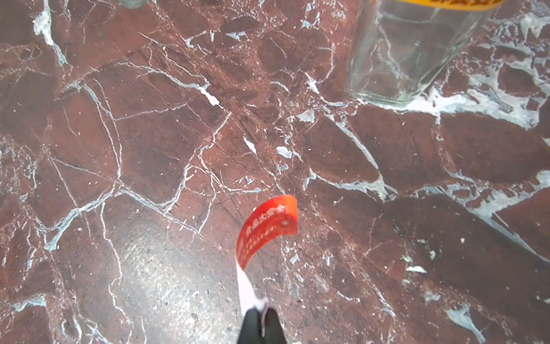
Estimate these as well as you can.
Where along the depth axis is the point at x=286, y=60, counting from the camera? 24.3 cm, roughly.
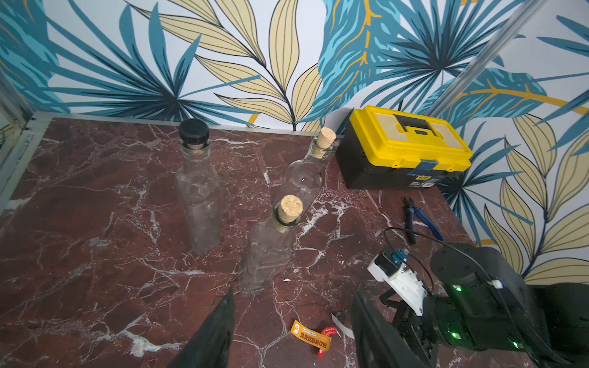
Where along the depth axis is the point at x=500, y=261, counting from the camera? 23.4 cm, roughly.
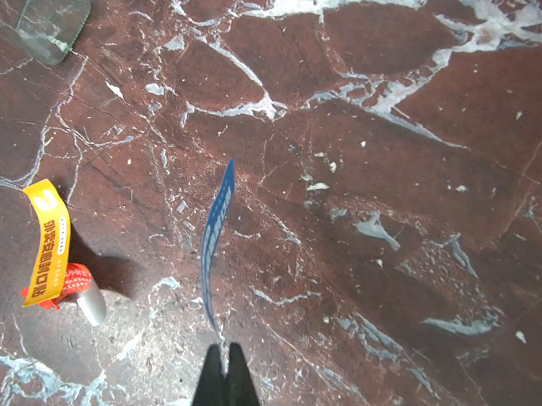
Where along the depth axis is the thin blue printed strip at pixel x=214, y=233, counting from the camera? 18.7 cm, roughly.
